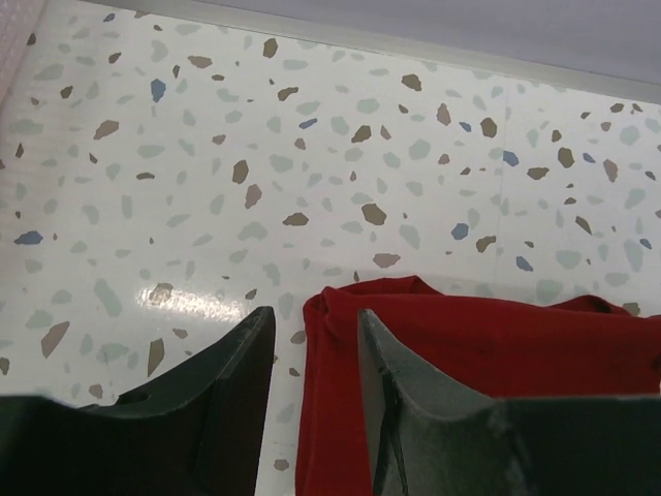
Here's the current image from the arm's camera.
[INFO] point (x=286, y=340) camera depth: 297 mm.
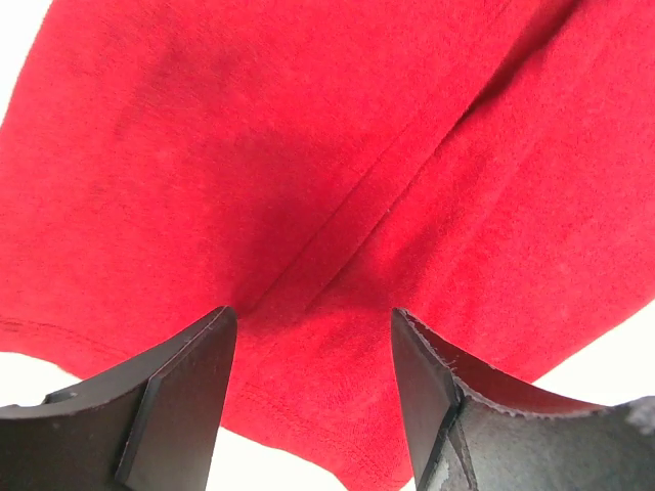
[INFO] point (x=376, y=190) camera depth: 142 mm.
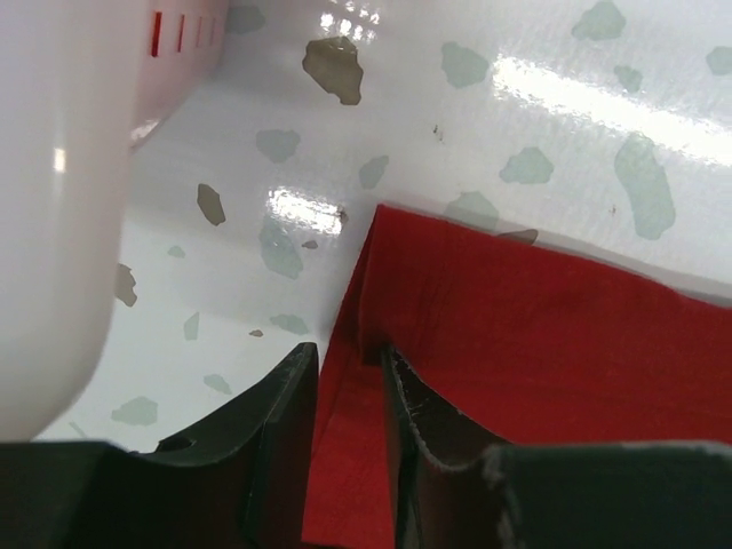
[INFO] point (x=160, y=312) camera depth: 165 mm.
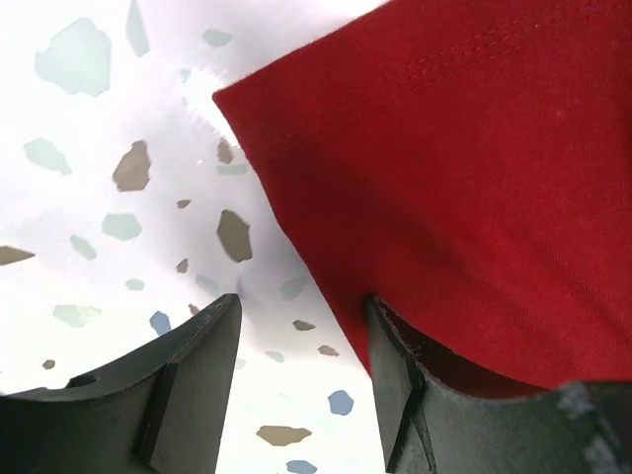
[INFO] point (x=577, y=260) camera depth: 138 mm.
